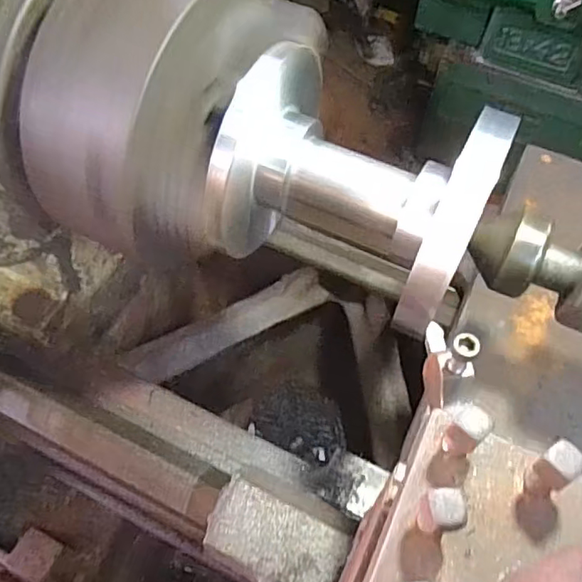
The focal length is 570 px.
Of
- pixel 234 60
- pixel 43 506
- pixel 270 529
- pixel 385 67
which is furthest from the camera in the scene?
pixel 385 67

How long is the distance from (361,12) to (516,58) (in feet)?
3.68

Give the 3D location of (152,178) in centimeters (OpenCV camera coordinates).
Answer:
(-9.1, -7.5, 37.7)

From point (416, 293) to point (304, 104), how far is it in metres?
0.19

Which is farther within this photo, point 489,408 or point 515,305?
point 515,305

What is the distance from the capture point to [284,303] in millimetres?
731

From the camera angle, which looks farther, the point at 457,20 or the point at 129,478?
the point at 457,20

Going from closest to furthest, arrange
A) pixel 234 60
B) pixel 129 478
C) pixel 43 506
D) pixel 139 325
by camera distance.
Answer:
1. pixel 234 60
2. pixel 129 478
3. pixel 139 325
4. pixel 43 506

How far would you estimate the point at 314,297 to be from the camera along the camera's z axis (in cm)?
74.2

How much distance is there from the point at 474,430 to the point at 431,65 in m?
1.75

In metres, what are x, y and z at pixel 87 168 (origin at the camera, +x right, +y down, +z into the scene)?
(-0.131, -0.078, 0.366)

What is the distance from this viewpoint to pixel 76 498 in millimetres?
902

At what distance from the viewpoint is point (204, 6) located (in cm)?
35.6

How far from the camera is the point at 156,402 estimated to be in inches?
22.72

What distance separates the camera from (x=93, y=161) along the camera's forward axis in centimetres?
36.2

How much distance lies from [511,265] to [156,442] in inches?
13.23

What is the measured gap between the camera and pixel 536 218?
378 millimetres

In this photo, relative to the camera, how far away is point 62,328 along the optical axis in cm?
59.5

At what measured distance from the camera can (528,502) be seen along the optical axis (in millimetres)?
246

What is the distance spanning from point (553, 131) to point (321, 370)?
1277mm

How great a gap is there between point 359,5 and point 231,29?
8.042ft

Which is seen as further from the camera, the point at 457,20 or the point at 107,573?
the point at 457,20

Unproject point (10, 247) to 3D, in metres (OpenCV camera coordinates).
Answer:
(-0.237, -0.036, 0.482)
